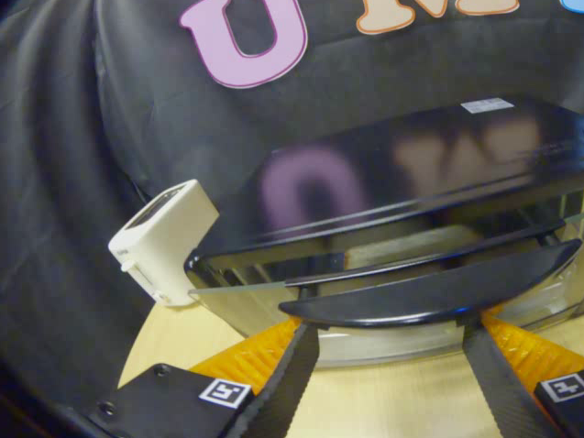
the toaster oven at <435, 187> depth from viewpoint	15.0 centimeters
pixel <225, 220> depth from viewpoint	22.3 centimeters
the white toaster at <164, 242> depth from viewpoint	42.0 centimeters
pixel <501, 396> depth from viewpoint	6.6 centimeters
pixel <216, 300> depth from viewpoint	17.1 centimeters
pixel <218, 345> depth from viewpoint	35.0 centimeters
